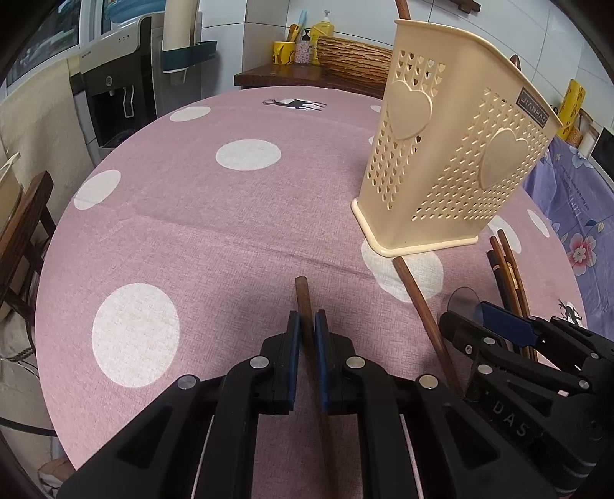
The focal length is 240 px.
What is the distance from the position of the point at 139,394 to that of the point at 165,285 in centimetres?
7.1

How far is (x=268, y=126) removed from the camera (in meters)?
0.277

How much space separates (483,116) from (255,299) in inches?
6.36

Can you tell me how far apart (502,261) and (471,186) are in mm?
119

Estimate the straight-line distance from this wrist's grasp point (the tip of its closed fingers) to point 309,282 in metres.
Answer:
0.026

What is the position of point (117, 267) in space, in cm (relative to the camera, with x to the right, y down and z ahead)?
(-14.0, 0.7, 13.2)

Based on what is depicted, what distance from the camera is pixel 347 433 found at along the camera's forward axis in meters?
0.096

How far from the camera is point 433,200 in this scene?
0.428 feet

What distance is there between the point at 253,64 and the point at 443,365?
912 mm

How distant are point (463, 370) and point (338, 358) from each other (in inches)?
4.18

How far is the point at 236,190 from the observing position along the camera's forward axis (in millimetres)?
190

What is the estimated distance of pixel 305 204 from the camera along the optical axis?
0.622 feet

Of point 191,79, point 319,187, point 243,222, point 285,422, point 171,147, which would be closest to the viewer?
point 285,422

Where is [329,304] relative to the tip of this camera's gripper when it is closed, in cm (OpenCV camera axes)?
(1.4, -0.7, 1.0)

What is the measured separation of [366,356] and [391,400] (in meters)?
0.066

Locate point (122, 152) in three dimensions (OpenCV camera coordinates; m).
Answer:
(-0.248, -0.141, 0.220)

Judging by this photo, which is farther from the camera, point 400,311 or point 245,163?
point 245,163

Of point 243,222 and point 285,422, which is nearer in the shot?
point 285,422

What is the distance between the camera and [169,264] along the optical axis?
14.0cm

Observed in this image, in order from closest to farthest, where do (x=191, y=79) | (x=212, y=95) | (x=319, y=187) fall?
1. (x=319, y=187)
2. (x=191, y=79)
3. (x=212, y=95)

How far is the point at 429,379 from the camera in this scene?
0.216 feet

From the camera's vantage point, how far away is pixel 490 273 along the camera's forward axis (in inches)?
6.86

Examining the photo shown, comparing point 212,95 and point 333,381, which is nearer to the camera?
point 333,381

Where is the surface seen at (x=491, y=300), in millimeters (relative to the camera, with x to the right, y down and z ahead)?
(159, 37, 156)

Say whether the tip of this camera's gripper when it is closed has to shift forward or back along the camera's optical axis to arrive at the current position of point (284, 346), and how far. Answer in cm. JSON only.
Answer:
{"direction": "back", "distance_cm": 3.9}

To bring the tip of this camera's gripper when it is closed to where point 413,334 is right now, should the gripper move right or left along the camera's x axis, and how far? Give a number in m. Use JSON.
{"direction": "right", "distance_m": 0.067}

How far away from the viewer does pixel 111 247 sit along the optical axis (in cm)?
14.0
